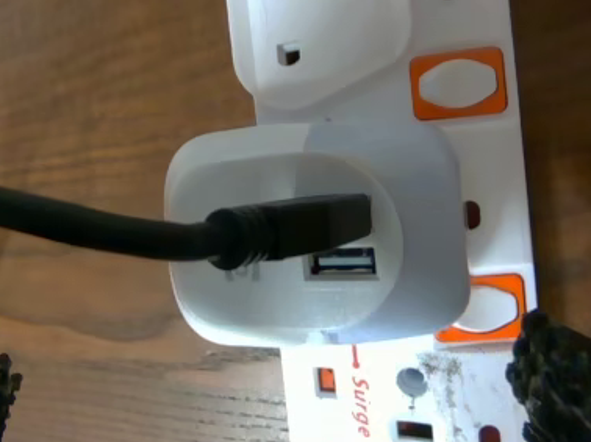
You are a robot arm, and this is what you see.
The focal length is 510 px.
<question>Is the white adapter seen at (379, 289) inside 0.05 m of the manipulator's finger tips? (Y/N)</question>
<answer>Y.</answer>
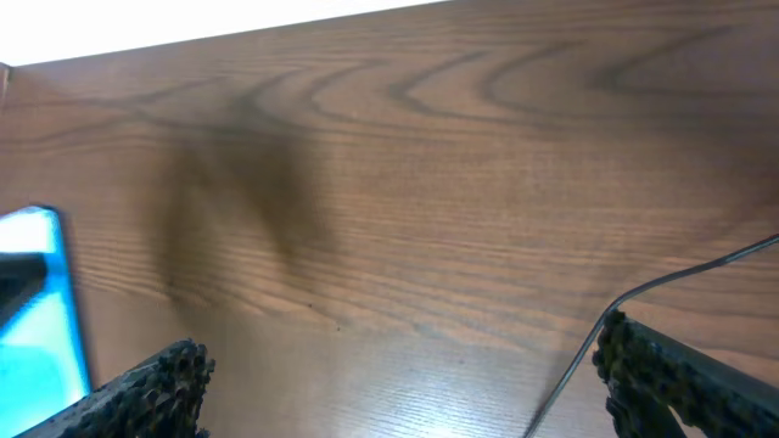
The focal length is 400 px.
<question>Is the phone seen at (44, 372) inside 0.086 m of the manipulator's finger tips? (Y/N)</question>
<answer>N.</answer>
